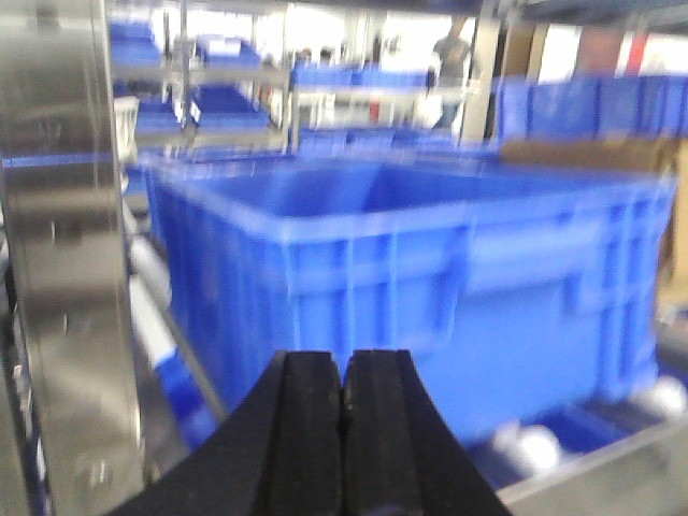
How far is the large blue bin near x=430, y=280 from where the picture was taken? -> 31.5 cm, roughly.
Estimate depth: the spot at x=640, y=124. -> Close to 94.0 cm.
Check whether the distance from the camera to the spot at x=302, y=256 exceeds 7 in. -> Yes.
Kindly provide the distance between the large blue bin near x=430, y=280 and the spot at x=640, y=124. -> They're about 81.7 cm apart.
